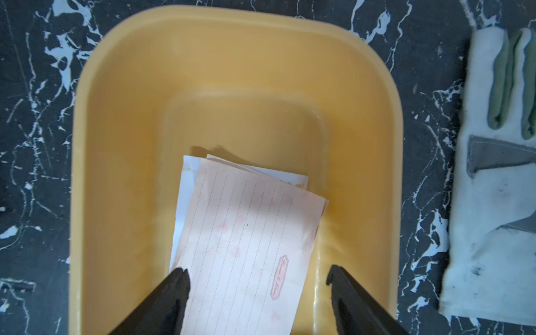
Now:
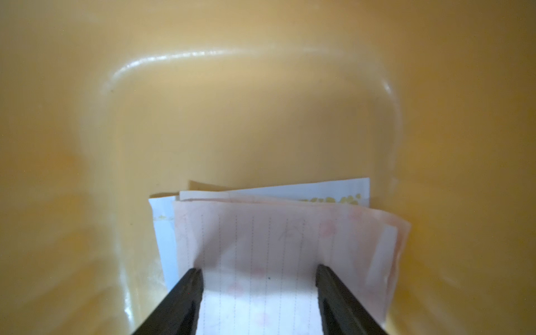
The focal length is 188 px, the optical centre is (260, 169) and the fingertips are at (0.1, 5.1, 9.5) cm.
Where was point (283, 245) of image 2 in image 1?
[259, 203]
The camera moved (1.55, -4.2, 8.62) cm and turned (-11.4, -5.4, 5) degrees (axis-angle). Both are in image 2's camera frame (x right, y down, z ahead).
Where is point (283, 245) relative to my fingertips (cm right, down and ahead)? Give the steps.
In image 1: (259, 203)
Lens distortion: small
Corrected for the turn = (259, 203) rotated by (11.4, 5.4, -5) degrees = (278, 165)
Disparity in y = 165 − 245 = -80 px
Pixels from centre = 165 − 169 = -4 px
Depth = (focal length × move down − pixels from centre × move ahead) / disparity = (188 × (-4.2) − (-4) × 8.62) / (-80) = (-789.6 − (-34.48)) / (-80) = -755.12 / (-80) = 9.4 cm
Right of the camera ≈ 1.2 cm
Down from the camera ≈ 3.6 cm
From the fingertips = (right, down, depth) − fingertips = (1.2, 3.6, 9.4) − (0.1, 5.1, 9.5) = (1.1, -1.5, -0.1) cm
Between the fingers? maybe
